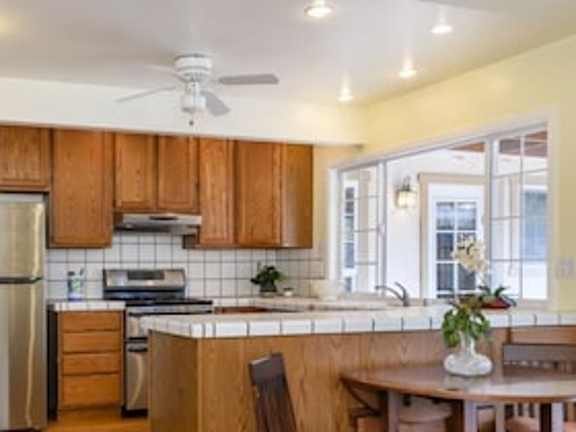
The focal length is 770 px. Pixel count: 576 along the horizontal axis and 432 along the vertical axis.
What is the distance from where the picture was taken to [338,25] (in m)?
3.72

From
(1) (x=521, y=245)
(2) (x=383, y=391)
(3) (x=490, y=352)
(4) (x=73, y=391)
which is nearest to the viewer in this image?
(2) (x=383, y=391)

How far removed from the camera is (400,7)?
11.5 ft

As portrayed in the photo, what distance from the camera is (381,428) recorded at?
316 cm

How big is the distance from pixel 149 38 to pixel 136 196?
2147 millimetres

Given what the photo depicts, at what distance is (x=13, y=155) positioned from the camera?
5.26 m

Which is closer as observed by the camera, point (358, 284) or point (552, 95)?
point (552, 95)

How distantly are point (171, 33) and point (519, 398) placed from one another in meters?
2.28

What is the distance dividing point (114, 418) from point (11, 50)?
2.61 metres

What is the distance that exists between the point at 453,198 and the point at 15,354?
345 centimetres

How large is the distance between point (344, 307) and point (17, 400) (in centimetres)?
222

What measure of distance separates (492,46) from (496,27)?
0.98 ft

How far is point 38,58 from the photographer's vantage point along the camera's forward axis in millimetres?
4050

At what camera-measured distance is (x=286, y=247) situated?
6333 mm

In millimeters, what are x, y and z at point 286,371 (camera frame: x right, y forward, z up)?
(-7, 3081, -630)

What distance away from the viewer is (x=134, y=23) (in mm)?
3547

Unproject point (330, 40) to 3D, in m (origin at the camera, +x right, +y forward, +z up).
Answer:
(0.19, 3.93, 0.85)

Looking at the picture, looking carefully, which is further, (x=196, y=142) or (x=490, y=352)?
(x=196, y=142)

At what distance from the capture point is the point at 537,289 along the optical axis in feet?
13.9

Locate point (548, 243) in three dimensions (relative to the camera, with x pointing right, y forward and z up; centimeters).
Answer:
(131, 409, -15)

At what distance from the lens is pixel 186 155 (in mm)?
5958

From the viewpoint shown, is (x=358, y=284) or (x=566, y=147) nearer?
(x=566, y=147)

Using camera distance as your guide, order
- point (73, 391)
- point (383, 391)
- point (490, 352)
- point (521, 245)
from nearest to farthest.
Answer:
point (383, 391)
point (490, 352)
point (521, 245)
point (73, 391)
